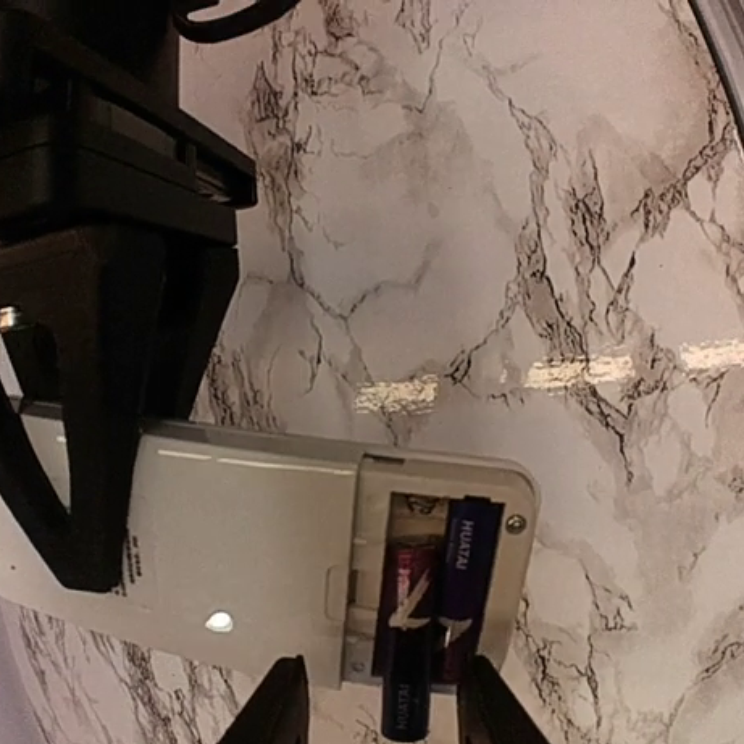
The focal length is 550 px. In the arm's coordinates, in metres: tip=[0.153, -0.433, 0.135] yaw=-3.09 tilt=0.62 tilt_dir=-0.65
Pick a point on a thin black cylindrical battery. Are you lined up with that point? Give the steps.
Thin black cylindrical battery: pixel (410, 560)
Spot straight below the gripper: (401, 663)
Offset right in the image ≈ 0.000 m
Offset up in the image ≈ 0.021 m
Image right, in the arm's axes = (cos(yaw), sin(yaw)) = (cos(-3.09), sin(-3.09)) = (-0.999, -0.052)
Image up, in the arm's axes = (-sin(yaw), cos(yaw)) = (0.052, -0.999)
Move = offset right × image right + offset up × image up = 0.000 × (-0.999, -0.052) + 0.021 × (0.052, -0.999) = (0.001, -0.021) m
New position = tip + move = (0.153, -0.433) + (0.001, -0.021) = (0.154, -0.454) m
Length of the move = √(0.001² + (-0.021)²) = 0.021 m
Lined up (within 0.02 m)? 0.021 ≥ 0.02, so no
